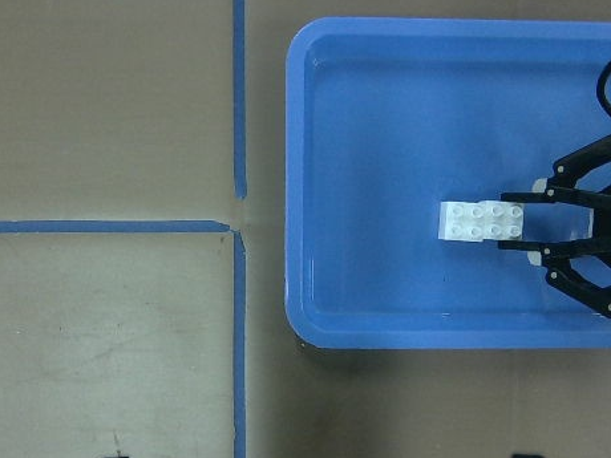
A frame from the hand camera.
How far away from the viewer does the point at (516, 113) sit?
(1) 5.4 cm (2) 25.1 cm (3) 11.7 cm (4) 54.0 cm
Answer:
4
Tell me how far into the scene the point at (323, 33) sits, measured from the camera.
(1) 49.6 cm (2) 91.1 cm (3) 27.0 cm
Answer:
1
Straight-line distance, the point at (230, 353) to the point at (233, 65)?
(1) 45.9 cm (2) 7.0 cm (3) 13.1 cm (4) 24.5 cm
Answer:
4
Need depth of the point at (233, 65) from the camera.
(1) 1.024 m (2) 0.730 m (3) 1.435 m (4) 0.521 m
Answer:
4
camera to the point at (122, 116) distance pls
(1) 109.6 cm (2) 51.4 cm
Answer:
2
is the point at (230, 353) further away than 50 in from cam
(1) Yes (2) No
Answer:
2
